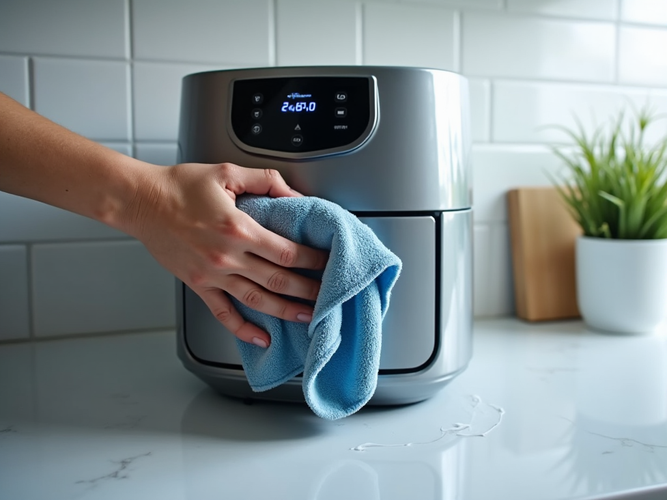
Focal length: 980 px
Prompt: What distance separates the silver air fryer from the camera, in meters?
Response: about 0.876 m

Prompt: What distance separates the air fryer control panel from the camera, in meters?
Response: about 0.882 m

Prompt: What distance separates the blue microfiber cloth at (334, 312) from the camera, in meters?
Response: about 0.821 m

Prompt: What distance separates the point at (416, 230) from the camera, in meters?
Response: about 0.889 m

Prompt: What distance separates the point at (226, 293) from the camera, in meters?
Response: about 0.889 m

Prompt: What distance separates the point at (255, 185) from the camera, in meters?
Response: about 0.861 m

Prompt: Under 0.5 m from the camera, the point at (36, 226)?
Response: nope

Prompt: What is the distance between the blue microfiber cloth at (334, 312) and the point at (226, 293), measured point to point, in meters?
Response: about 0.120 m

